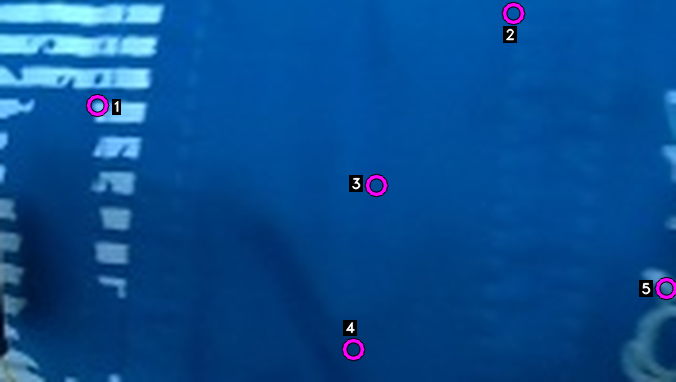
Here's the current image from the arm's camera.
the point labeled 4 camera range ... 4 inches
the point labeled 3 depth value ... 4 inches
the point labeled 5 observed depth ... 4 inches
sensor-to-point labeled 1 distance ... 4 inches
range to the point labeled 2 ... 4 inches
